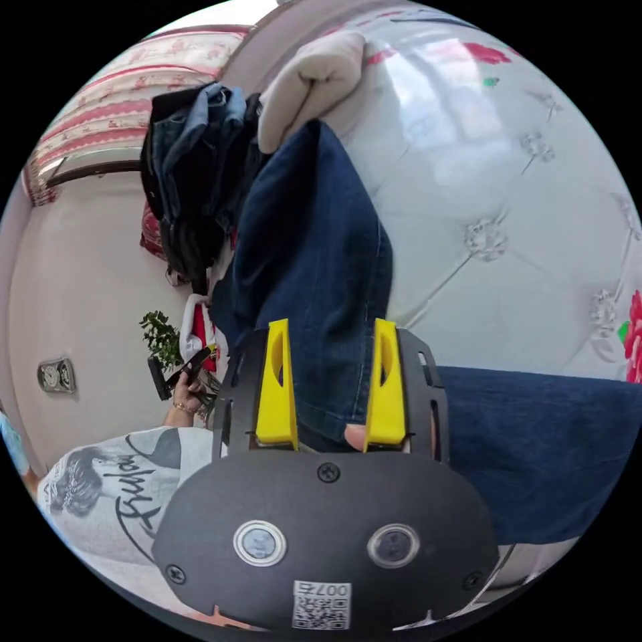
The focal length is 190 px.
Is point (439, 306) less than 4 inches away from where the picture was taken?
No
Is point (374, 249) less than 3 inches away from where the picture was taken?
No
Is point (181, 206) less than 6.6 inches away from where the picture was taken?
No
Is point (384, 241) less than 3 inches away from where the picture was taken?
No
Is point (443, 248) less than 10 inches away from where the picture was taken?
Yes
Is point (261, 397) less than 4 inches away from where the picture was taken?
Yes
